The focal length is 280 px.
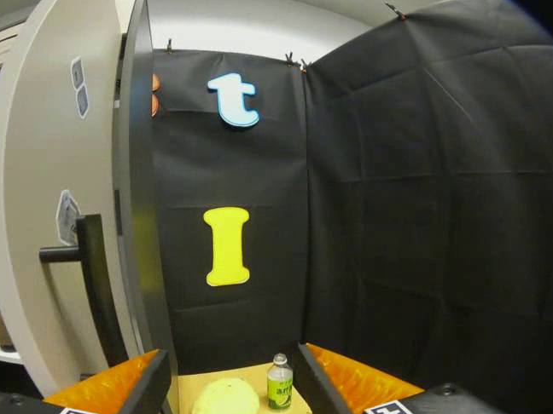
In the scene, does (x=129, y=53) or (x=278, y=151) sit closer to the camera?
(x=129, y=53)

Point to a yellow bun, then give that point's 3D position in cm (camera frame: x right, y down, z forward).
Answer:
(224, 405), at (-9.9, 54.4, 49.1)

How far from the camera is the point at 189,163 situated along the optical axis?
2.923 ft

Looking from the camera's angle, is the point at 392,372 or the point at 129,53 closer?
the point at 129,53

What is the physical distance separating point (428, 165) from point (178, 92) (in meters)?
0.87

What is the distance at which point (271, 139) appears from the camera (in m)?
1.03

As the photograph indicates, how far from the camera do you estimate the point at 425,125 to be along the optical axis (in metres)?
0.63

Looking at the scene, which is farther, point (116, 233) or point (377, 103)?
point (377, 103)

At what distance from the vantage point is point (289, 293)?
1.03 meters

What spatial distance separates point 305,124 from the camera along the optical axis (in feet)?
3.58

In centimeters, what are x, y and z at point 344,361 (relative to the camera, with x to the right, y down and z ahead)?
(3.6, 8.2, 10.9)

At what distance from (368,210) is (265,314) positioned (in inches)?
23.02

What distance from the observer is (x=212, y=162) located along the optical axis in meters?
0.93

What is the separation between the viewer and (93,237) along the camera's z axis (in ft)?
0.37

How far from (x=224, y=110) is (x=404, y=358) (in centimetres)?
112.5

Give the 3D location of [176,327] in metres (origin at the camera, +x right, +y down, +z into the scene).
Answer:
(-0.339, 0.480, 0.824)

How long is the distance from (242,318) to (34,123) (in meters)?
1.00

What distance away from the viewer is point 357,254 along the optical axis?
33.97 inches

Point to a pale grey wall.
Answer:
(242, 16)

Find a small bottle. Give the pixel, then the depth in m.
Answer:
(280,382), 0.513 m
